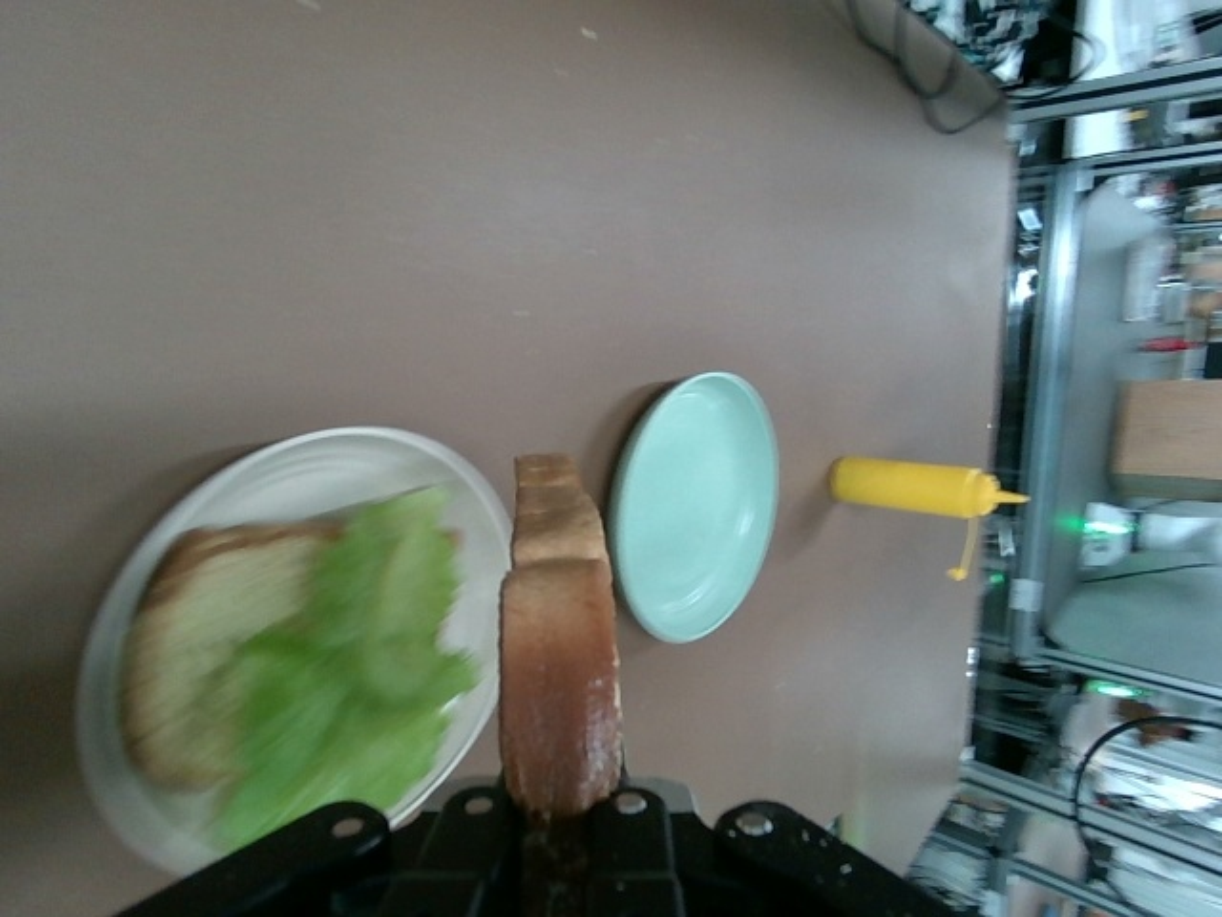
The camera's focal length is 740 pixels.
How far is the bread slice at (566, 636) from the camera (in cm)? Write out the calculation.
Actual span ≈ 1.9 cm
Opposite edges: (501, 636), (615, 636)
Apparent span = 615 − 501 = 114 px
Distance = focal length × actual span / apparent span = 740 × 1.9 / 114 = 12.3 cm
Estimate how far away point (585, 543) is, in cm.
14.9
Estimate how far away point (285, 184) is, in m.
0.317
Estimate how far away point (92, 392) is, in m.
0.272
